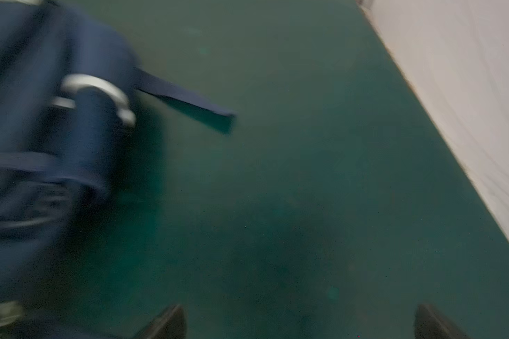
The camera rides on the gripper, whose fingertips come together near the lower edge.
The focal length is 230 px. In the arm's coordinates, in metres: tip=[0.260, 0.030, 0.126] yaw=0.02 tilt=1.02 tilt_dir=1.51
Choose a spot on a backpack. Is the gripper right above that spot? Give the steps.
Backpack: at (48, 74)
Where the gripper would land: (272, 332)
Error right in the picture ≈ -0.195 m
Error up in the picture ≈ 0.166 m
Picture right, in the arm's axes = (cos(yaw), sin(yaw)) = (cos(0.02), sin(0.02)) = (1.000, 0.020)
Picture up, in the arm's axes = (-sin(yaw), cos(yaw)) = (-0.020, 1.000)
Move = error right × picture right + error up × picture up = -0.195 × (1.000, 0.020) + 0.166 × (-0.020, 1.000) = (-0.198, 0.162) m
Goal = tip + move = (0.260, 0.030) + (-0.198, 0.162) = (0.062, 0.192) m
Length of the move = √((-0.198)² + 0.162²) = 0.256 m
Lined up (within 0.02 m)? 0.256 ≥ 0.02, so no
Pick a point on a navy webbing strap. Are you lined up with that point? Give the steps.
Navy webbing strap: at (151, 84)
Where the gripper would land: (272, 332)
Error right in the picture ≈ -0.150 m
Error up in the picture ≈ 0.227 m
Picture right, in the arm's axes = (cos(yaw), sin(yaw)) = (cos(0.02), sin(0.02)) = (1.000, 0.020)
Picture up, in the arm's axes = (-sin(yaw), cos(yaw)) = (-0.020, 1.000)
Move = error right × picture right + error up × picture up = -0.150 × (1.000, 0.020) + 0.227 × (-0.020, 1.000) = (-0.155, 0.224) m
Goal = tip + move = (0.260, 0.030) + (-0.155, 0.224) = (0.105, 0.254) m
Length of the move = √((-0.155)² + 0.224²) = 0.272 m
Lined up (within 0.02 m)? 0.272 ≥ 0.02, so no
